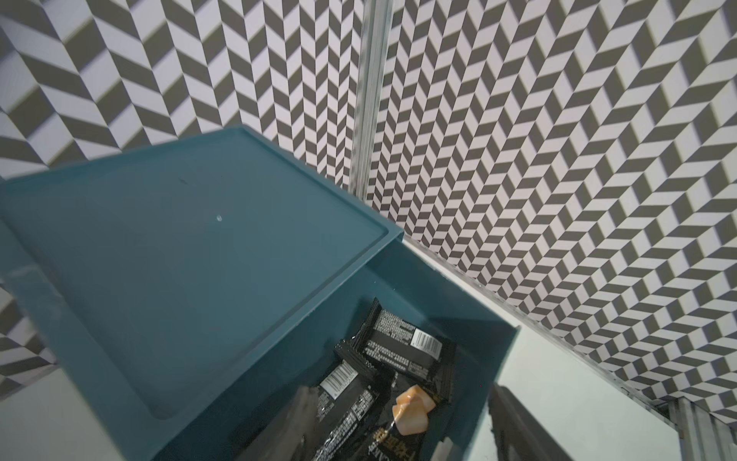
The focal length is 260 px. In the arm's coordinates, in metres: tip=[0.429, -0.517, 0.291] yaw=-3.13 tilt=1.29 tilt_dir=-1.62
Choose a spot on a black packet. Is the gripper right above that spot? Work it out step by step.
Black packet: at (387, 340)
Where the gripper would land: (354, 450)
Error right in the picture ≈ 0.022 m
Error up in the picture ≈ 0.071 m
Picture right, in the arm's axes = (cos(yaw), sin(yaw)) = (cos(-3.13), sin(-3.13)) = (-1.000, -0.012)
Picture up, in the arm's axes = (-sin(yaw), cos(yaw)) = (0.012, -1.000)
Move = error right · picture right + error up · picture up = 0.022 · (-1.000, -0.012) + 0.071 · (0.012, -1.000) = (-0.021, -0.071) m
New position = tip + move = (0.429, -0.517) + (-0.021, -0.071) = (0.408, -0.588) m
Distance to move = √((-0.021)² + (-0.071)²) = 0.074 m
Lined up (within 0.02 m)? 0.074 ≥ 0.02, so no
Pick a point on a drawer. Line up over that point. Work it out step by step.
Drawer: at (193, 267)
Where the gripper would land: (354, 450)
Error right in the picture ≈ -0.112 m
Error up in the picture ≈ 0.071 m
Picture right, in the arm's axes = (cos(yaw), sin(yaw)) = (cos(-3.13), sin(-3.13)) = (-1.000, -0.012)
Picture up, in the arm's axes = (-sin(yaw), cos(yaw)) = (0.012, -1.000)
Move = error right · picture right + error up · picture up = -0.112 · (-1.000, -0.012) + 0.071 · (0.012, -1.000) = (0.113, -0.070) m
New position = tip + move = (0.429, -0.517) + (0.113, -0.070) = (0.542, -0.587) m
Distance to move = √(0.113² + (-0.070)²) = 0.133 m
Already lined up (within 0.02 m)? 0.133 ≥ 0.02, so no
